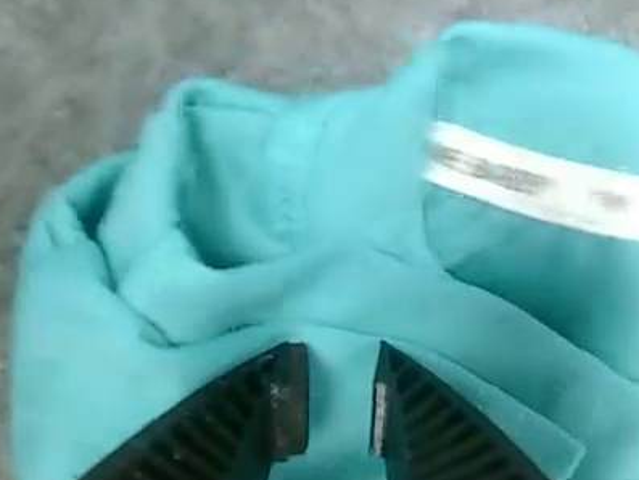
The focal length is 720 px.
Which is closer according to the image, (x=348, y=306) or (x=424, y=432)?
(x=424, y=432)

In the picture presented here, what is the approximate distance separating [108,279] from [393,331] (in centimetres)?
4.9

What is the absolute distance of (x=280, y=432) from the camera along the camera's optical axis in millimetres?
118

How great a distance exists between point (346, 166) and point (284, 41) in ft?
0.078

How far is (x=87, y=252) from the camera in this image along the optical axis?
0.121 meters

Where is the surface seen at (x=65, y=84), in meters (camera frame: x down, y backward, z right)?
(-0.025, -0.119, -0.041)

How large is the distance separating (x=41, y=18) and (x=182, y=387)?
64mm

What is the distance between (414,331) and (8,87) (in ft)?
0.255

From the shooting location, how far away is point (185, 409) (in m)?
0.108

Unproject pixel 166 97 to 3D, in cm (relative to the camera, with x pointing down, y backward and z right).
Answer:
(-2.4, -12.2, -2.5)

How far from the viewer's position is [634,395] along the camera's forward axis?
132 millimetres

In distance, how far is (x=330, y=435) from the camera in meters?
0.130

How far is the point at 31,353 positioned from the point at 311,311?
47mm

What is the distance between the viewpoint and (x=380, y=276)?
126 mm

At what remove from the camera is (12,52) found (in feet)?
0.384

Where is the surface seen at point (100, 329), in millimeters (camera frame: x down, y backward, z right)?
(15, -122, -36)

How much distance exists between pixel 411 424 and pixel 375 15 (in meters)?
0.069

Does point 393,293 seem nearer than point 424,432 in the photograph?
No

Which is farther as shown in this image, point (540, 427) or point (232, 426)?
point (540, 427)

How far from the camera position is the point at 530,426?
5.07 inches

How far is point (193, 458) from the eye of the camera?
9.9 centimetres
